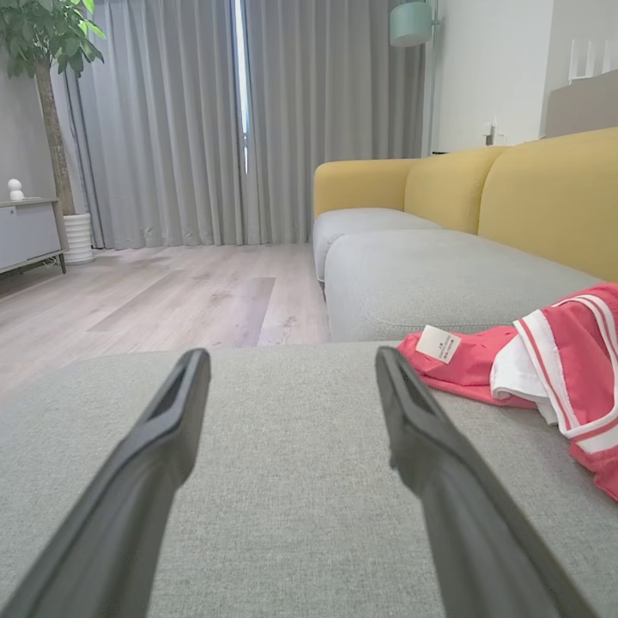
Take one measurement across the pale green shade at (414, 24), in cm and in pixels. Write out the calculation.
Real size: about 28.1 cm
Edges: (390, 24), (432, 24)
Apparent size = 432 - 390 = 42 px
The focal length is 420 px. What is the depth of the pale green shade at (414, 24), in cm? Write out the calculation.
Depth = focal length * real size / apparent size = 420 * 28.1 / 42 = 281.0 cm
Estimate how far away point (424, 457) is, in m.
0.076
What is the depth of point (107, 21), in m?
3.313
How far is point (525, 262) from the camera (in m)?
0.975
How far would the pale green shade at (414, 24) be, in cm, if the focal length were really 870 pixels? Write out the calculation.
Depth = focal length * real size / apparent size = 870 * 28.1 / 42 = 582.1 cm
